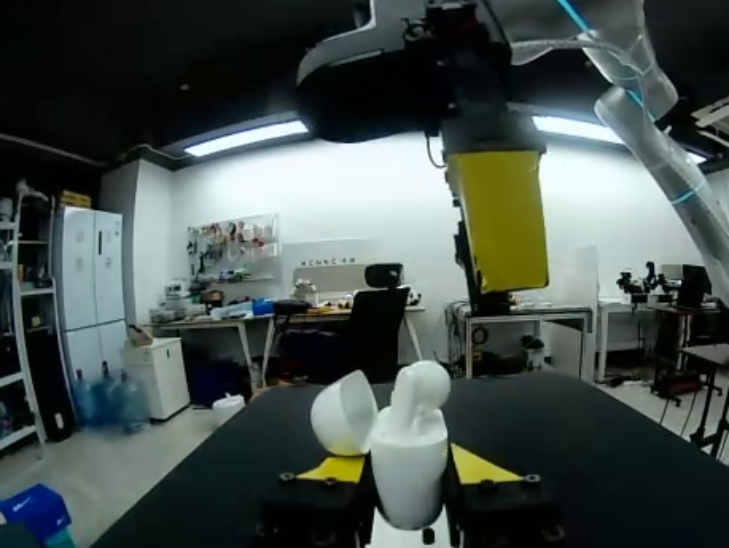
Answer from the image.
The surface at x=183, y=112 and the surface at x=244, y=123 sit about 32.7in from each other.
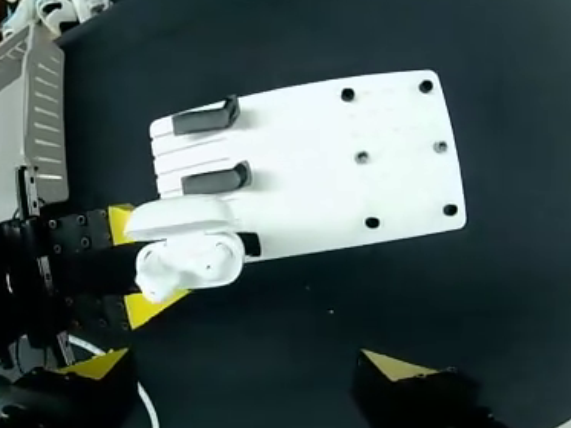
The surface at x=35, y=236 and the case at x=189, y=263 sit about 3.7in from each other.
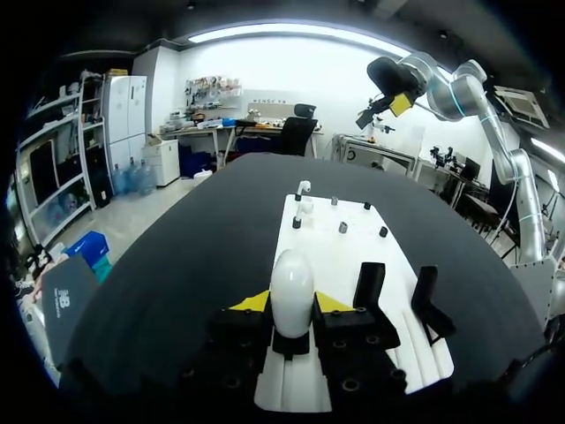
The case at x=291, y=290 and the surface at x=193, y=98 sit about 148.7in from each other.
